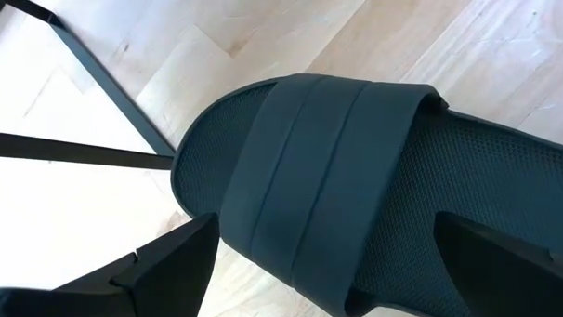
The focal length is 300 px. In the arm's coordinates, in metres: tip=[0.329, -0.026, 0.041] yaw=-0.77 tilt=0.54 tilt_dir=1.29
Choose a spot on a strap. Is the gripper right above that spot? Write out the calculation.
Strap: pixel (300, 210)
Where the gripper would land: (327, 222)
Gap right in the image ~ -0.010 m
Gap up in the image ~ 0.004 m
Image right, in the arm's axes = (cos(yaw), sin(yaw)) = (cos(-0.77), sin(-0.77)) = (0.718, -0.696)
Image up, in the arm's axes = (-sin(yaw), cos(yaw)) = (0.696, 0.718)
Move = gap right * image right + gap up * image up = -0.010 * (0.718, -0.696) + 0.004 * (0.696, 0.718) = (-0.004, 0.010) m
New position = tip + move = (0.329, -0.026) + (-0.004, 0.010) = (0.325, -0.016) m
Distance to move = sqrt((-0.004)**2 + 0.010**2) = 0.011 m
Lined up (within 0.02 m)? 0.011 < 0.02, so yes
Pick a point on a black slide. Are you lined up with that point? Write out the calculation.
Black slide: pixel (327, 159)
Where the gripper would land: (327, 222)
Gap right in the image ~ 0.002 m
Gap up in the image ~ 0.023 m
Image right, in the arm's axes = (cos(yaw), sin(yaw)) = (cos(-0.77), sin(-0.77)) = (0.718, -0.696)
Image up, in the arm's axes = (-sin(yaw), cos(yaw)) = (0.696, 0.718)
Move = gap right * image right + gap up * image up = 0.002 * (0.718, -0.696) + 0.023 * (0.696, 0.718) = (0.017, 0.015) m
New position = tip + move = (0.329, -0.026) + (0.017, 0.015) = (0.346, -0.011) m
Distance to move = sqrt(0.017**2 + 0.015**2) = 0.023 m
Lined up (within 0.02 m)? 0.023 >= 0.02, so no
